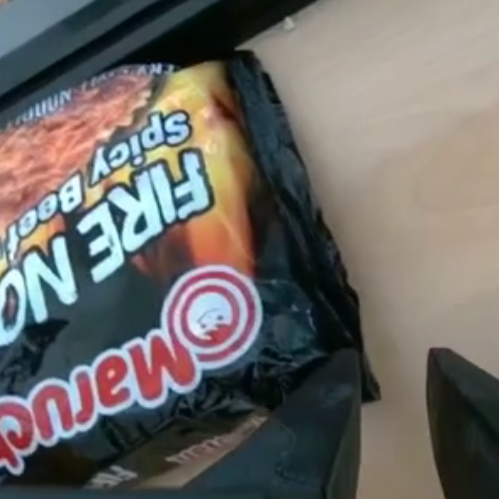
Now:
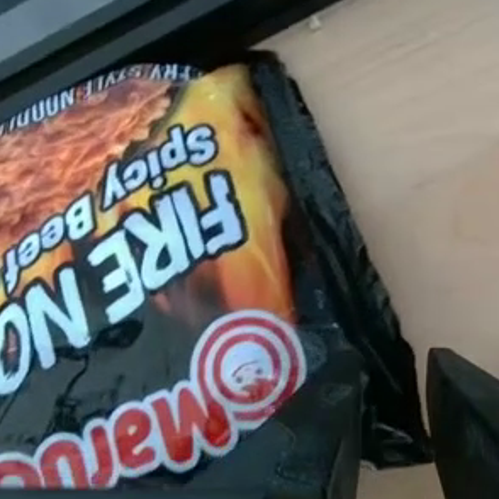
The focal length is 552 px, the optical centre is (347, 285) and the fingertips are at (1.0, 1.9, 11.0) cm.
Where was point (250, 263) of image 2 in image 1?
[215, 226]
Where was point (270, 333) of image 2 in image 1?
[231, 285]
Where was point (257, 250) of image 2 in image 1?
[221, 214]
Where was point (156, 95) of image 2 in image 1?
[140, 88]
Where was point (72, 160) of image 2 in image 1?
[66, 146]
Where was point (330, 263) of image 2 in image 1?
[292, 229]
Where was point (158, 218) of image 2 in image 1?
[137, 190]
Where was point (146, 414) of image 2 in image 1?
[123, 360]
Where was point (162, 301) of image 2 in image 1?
[139, 261]
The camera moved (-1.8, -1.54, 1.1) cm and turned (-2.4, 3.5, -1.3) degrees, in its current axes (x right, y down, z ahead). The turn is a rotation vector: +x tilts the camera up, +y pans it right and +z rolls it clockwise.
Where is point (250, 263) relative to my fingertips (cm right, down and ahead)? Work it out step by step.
Match in image 1: (215, 226)
Lens distortion: small
Without the rotation = (215, 226) rotated by (2.4, -3.5, 1.3) degrees = (180, 198)
Disparity in x = 180 - 250 = -70 px
Pixels from centre = 180 - 347 = -167 px
Depth = (focal length * move right - pixels from centre * move ahead) / disparity = (552 * (-1.8) - (-167) * 1.1) / (-70) = (-993.6 - (-183.7)) / (-70) = -809.9 / (-70) = 11.6 cm
Right of the camera = (x - centre x) * depth / focal length = (250 - 347) * 11.6 / 552 = -2.0 cm
Down from the camera = (y - centre y) * depth / focal length = (263 - 285) * 11.6 / 552 = -0.5 cm
From the fingertips = (right, down, depth) - fingertips = (-2.0, -0.5, 11.6) - (1.0, 1.9, 11.0) = (-3.0, -2.4, 0.6) cm
Between the fingers? no
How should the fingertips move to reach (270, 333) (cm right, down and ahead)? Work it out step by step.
Match in image 1: (231, 285)
Lens distortion: small
Without the rotation = (231, 285) rotated by (2.4, -3.5, 1.3) degrees = (195, 259)
Disparity in x = 195 - 270 = -75 px
Pixels from centre = 195 - 347 = -152 px
Depth = (focal length * move right - pixels from centre * move ahead) / disparity = (552 * (-1.8) - (-152) * 1.1) / (-75) = (-993.6 - (-167.2)) / (-75) = -826.4 / (-75) = 11.0 cm
Right of the camera = (x - centre x) * depth / focal length = (270 - 347) * 11.0 / 552 = -1.5 cm
Down from the camera = (y - centre y) * depth / focal length = (333 - 285) * 11.0 / 552 = 1.0 cm
From the fingertips = (right, down, depth) - fingertips = (-1.5, 1.0, 11.0) - (1.0, 1.9, 11.0) = (-2.5, -0.9, 0.0) cm
Between the fingers? maybe
